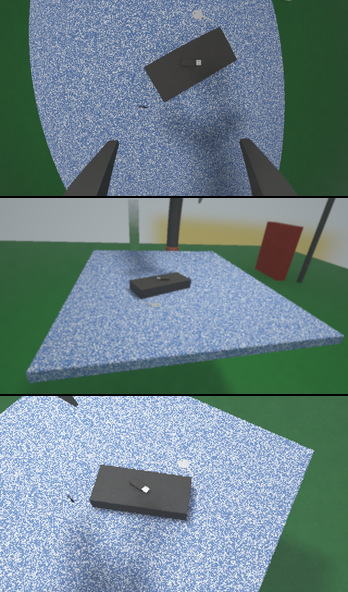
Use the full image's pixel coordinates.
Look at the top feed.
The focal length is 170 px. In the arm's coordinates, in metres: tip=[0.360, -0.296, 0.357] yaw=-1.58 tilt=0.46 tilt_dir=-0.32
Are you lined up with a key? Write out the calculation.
Key: at (199, 15)
Spot straight below the gripper: (161, 95)
Error right in the image ≈ 0.103 m
Error up in the image ≈ 0.201 m
Image right, in the arm's axes = (cos(yaw), sin(yaw)) = (cos(-1.58), sin(-1.58)) = (-0.009, -1.000)
Image up, in the arm's axes = (-sin(yaw), cos(yaw)) = (1.000, -0.009)
Move = error right × image right + error up × image up = 0.103 × (-0.009, -1.000) + 0.201 × (1.000, -0.009) = (0.200, -0.105) m
Goal = tip + move = (0.360, -0.296) + (0.200, -0.105) = (0.560, -0.401) m
Length of the move = √(0.200² + (-0.105)²) = 0.226 m
Lined up (within 0.02 m)? 0.226 ≥ 0.02, so no
